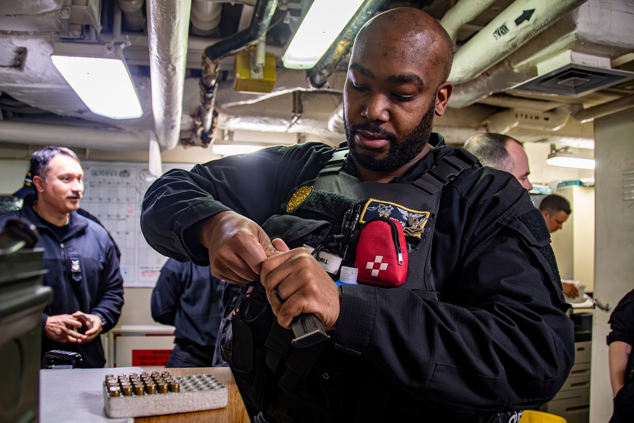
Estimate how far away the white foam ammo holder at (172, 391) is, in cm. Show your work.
Edges: (103, 397), (226, 386)
Physical size ≈ 25.5 cm
Apparent size = √((226 - 103)² + (397 - 386)²) = 123 px
Focal length ≈ 470 px
Depth = focal length · physical size / apparent size = 470 · 25.5 / 123 = 97.4 cm
